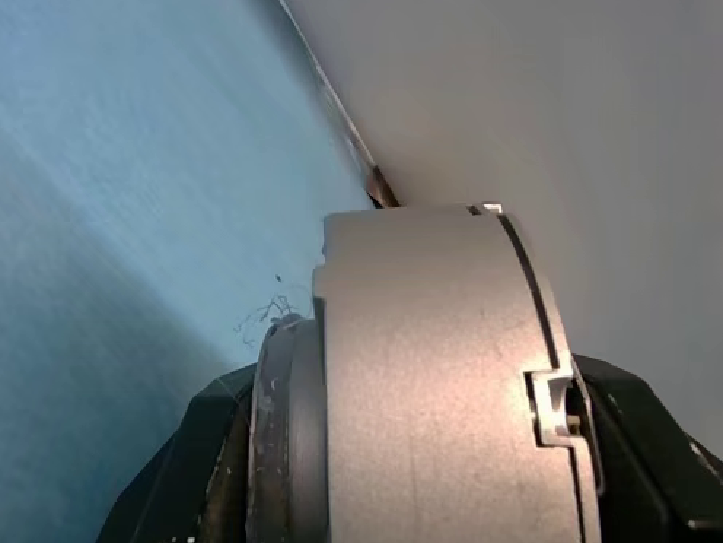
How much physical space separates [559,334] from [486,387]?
1.3cm

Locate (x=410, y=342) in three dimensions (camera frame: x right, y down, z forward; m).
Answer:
(0.006, 0.009, 0.071)

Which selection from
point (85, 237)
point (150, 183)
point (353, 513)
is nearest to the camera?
point (353, 513)

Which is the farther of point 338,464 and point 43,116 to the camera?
point 43,116

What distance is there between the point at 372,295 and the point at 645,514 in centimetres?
4.1

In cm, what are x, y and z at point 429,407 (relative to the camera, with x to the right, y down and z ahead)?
(0.8, 1.6, 6.6)

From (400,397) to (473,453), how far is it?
1.0 cm

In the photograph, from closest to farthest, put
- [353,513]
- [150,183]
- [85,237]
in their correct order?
[353,513], [85,237], [150,183]

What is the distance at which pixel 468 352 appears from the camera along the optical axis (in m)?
0.071

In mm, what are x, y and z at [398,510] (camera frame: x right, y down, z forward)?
(4, 26, 61)

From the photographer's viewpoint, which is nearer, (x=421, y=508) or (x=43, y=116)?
(x=421, y=508)

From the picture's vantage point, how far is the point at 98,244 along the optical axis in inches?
5.06

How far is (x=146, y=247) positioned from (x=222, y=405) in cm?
8.0

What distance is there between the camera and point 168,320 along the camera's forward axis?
0.459 feet

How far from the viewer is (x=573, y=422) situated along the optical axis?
7.0cm

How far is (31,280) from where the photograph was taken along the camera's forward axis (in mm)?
106

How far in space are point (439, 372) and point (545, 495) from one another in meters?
0.018

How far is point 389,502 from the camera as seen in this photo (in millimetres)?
62

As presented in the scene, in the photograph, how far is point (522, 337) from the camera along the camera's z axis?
0.073 metres

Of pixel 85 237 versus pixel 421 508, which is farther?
pixel 85 237

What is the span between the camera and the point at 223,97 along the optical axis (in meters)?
0.235

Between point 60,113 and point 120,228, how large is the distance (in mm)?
30

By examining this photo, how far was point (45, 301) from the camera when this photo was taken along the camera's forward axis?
107 mm
